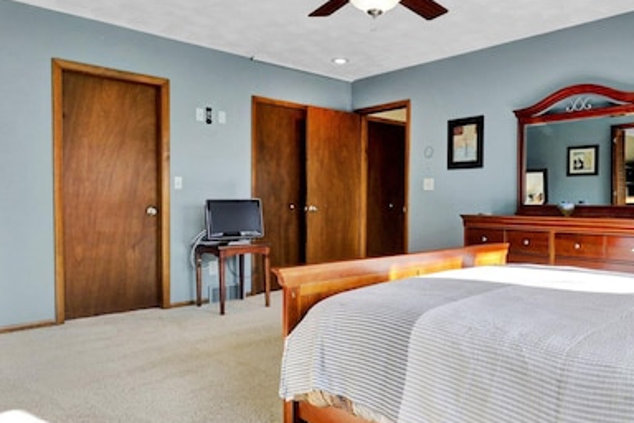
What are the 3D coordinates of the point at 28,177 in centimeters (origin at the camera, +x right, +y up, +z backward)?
(-217, 26, -402)

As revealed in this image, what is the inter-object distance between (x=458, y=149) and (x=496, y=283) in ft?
9.93

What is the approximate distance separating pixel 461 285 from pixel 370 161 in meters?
4.61

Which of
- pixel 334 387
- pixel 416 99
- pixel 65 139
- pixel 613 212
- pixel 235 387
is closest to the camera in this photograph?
pixel 334 387

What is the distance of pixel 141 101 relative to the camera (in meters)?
4.58

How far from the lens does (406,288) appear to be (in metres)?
1.86

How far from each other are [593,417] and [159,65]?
4459 mm

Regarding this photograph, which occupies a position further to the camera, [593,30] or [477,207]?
[477,207]

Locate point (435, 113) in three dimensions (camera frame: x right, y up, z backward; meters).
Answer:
(1.26, 1.04, -4.94)

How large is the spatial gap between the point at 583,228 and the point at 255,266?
129 inches

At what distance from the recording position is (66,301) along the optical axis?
428cm

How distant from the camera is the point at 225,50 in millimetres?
4872

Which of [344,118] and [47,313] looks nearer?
[47,313]

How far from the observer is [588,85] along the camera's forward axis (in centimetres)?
362

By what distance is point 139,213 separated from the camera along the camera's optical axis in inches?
180

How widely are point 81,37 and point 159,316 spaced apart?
2385mm

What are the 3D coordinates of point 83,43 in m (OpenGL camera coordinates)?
(-1.86, 1.37, -4.21)

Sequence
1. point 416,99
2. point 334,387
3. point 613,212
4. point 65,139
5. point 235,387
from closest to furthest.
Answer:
1. point 334,387
2. point 235,387
3. point 613,212
4. point 65,139
5. point 416,99

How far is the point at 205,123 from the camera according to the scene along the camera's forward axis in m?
4.85

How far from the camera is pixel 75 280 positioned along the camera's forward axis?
431 cm

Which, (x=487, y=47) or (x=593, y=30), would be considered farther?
(x=487, y=47)

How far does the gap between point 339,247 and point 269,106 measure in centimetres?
179

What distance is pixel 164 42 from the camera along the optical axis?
4.58m
